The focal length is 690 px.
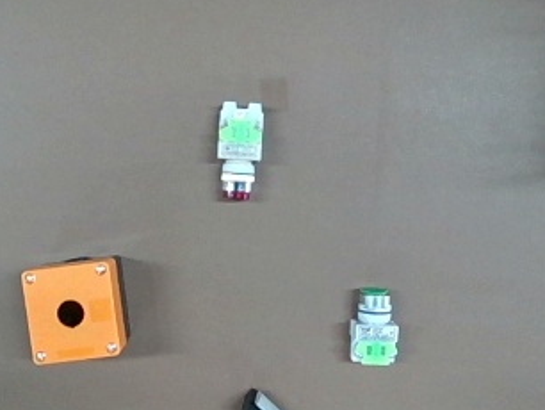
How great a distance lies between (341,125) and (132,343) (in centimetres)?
26.7

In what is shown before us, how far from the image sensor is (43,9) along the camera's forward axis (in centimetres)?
59.6

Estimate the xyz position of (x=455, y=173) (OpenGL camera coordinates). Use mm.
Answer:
(160, 27, -622)

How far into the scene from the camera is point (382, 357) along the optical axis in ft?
1.944

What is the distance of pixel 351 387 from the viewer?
620 mm

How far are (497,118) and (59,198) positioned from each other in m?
0.393

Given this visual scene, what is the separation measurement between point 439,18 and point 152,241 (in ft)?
1.045

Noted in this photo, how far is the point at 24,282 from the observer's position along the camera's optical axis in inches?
21.40

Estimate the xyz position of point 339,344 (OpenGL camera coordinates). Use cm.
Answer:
(5.9, -12.5, -61.9)

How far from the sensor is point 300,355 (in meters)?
0.616

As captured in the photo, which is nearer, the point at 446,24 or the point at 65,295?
the point at 65,295

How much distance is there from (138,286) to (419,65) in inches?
12.41

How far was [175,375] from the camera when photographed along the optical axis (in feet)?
2.000

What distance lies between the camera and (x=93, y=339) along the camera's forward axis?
546 millimetres

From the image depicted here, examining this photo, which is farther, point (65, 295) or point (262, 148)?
point (262, 148)

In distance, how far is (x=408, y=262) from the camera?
621 mm

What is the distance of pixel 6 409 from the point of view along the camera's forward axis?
60.0 centimetres

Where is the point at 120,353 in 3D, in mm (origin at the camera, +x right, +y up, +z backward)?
(-124, -121, -551)

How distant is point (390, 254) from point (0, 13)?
0.403 m

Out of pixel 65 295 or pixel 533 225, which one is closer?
pixel 65 295

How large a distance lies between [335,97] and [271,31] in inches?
3.16
